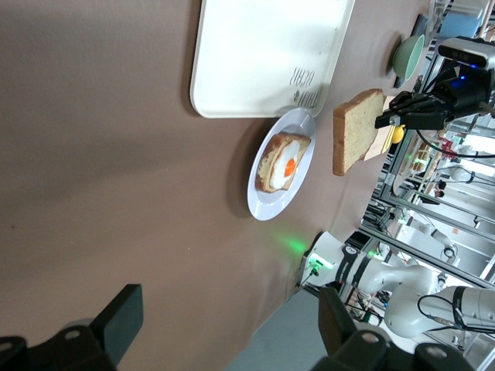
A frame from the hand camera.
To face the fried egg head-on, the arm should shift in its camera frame up.
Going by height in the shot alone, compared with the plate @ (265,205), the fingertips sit lower.
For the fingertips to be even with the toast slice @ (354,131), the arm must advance 38.1 cm.
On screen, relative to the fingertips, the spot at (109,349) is lower.
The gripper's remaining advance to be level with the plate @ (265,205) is 40.3 cm.
